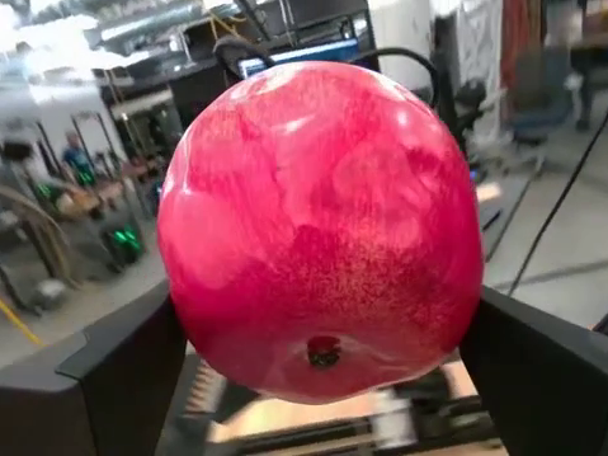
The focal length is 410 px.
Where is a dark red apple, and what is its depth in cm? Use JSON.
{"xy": [320, 229], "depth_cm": 7.3}
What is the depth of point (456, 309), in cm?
8.3
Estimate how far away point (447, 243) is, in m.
0.078
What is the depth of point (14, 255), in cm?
417.3
